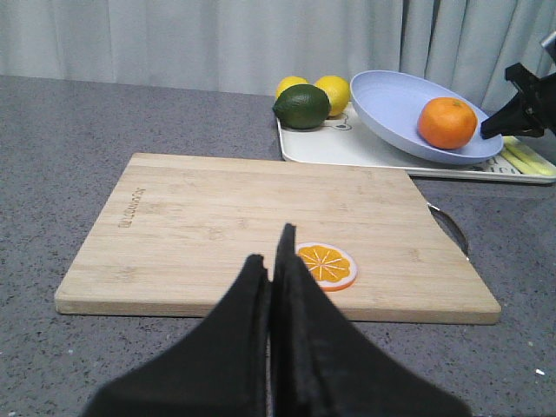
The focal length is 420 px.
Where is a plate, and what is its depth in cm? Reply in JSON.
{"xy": [388, 99], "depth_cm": 65.9}
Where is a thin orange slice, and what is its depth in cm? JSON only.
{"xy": [333, 268], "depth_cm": 34.4}
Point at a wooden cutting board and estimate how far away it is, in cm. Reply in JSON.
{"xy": [180, 223], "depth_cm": 38.7}
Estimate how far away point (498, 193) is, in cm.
53.3
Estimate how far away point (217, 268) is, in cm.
33.9
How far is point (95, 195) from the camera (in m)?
0.45
